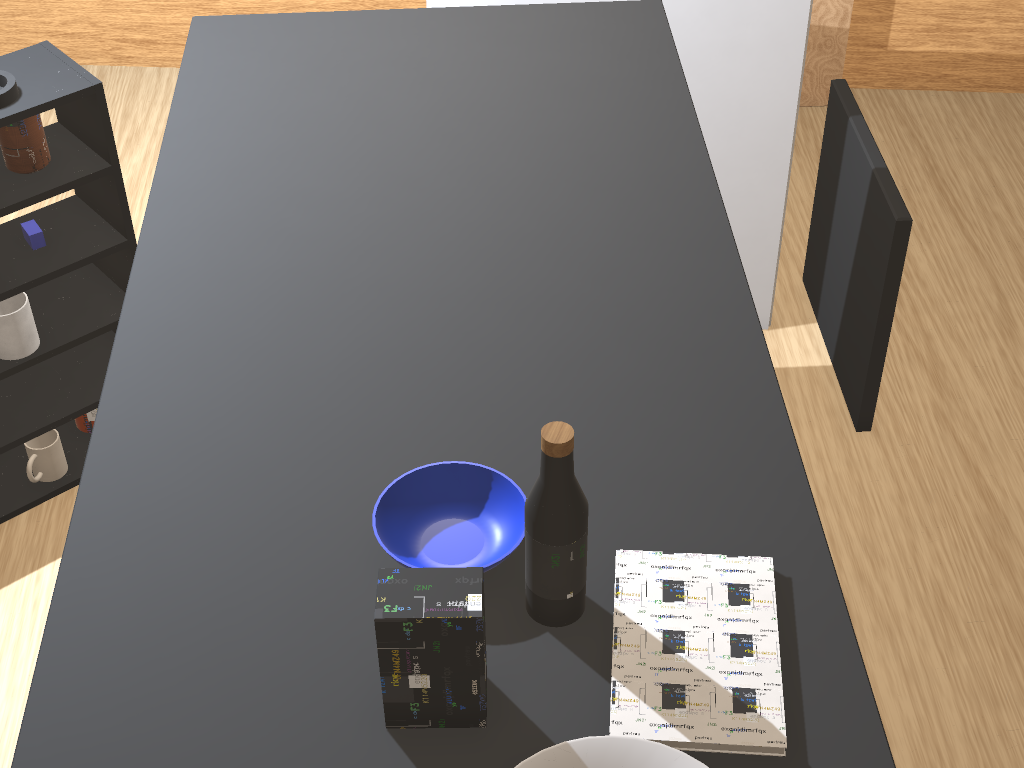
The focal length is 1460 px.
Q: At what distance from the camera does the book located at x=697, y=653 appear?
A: 4.6 feet
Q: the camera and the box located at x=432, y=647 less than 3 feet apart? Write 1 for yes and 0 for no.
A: 0
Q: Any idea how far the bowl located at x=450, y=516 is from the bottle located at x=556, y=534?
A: 0.7 feet
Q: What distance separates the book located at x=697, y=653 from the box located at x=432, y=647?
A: 0.9 feet
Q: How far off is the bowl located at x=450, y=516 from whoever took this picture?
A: 5.1 feet
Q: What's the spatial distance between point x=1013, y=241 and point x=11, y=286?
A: 7.5 feet
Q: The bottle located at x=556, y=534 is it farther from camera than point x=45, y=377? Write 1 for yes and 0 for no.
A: 0
